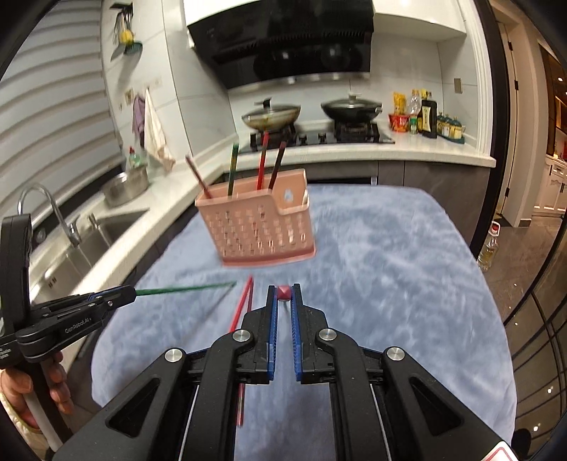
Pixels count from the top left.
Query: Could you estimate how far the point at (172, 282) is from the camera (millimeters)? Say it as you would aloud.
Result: three hundred ninety-nine millimetres
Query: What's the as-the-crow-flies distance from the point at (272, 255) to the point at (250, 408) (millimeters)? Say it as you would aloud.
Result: two hundred sixty-two millimetres
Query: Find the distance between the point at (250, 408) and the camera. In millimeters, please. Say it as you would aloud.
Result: one hundred ninety-eight millimetres
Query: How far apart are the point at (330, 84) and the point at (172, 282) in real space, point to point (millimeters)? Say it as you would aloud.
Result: one thousand three hundred forty-nine millimetres
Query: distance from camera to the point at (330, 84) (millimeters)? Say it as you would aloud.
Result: one thousand ninety-five millimetres
